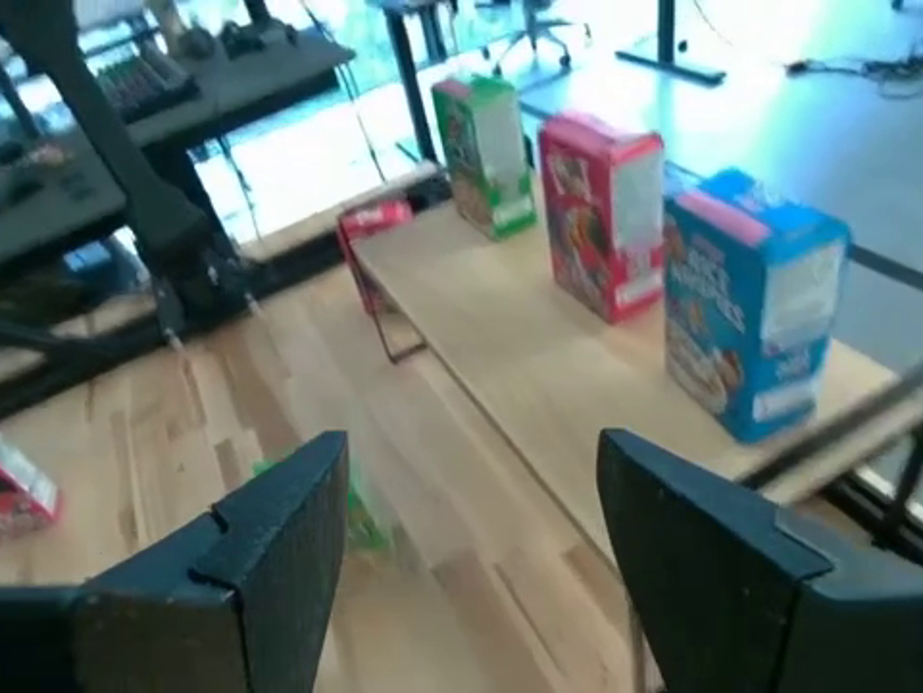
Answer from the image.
hmm, the blue cereal box at column 758, row 247... left of my hand or right?
Right

left or right for the red box at column 604, row 164
Right

Would the gripper still be short of the green box at column 475, row 99 after advancing 22 cm in the direction it points?
Yes

As seen by the hand camera, should the hand move up or down to line up on the red box at column 604, row 164?
Up

